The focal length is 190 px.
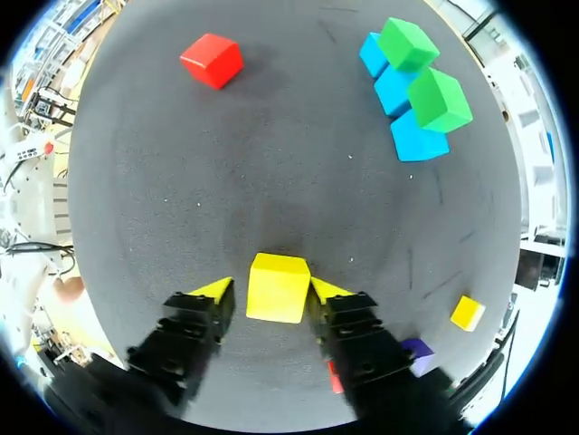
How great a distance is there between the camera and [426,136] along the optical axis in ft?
0.276

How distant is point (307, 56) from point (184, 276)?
0.637 ft

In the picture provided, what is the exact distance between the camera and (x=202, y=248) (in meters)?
0.121

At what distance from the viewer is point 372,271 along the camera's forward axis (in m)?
0.118

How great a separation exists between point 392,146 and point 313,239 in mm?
88

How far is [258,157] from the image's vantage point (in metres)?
0.118

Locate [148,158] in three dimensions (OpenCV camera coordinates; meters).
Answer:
(-0.100, -0.041, 0.120)

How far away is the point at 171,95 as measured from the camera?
0.388ft

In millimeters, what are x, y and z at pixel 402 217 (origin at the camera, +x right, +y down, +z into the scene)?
(89, 5, 116)

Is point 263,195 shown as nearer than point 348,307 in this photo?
No

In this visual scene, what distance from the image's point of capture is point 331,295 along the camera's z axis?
81 mm

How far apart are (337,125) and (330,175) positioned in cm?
3.6

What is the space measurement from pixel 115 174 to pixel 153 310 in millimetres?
124

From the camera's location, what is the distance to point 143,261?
123 mm

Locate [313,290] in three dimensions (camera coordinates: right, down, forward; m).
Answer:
(0.019, 0.041, 0.093)

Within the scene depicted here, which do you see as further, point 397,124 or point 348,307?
point 397,124

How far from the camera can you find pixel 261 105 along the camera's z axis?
11.7 cm

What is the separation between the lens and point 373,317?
0.065 meters

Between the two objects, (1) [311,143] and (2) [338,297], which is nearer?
(2) [338,297]

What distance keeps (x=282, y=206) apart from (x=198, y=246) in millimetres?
63
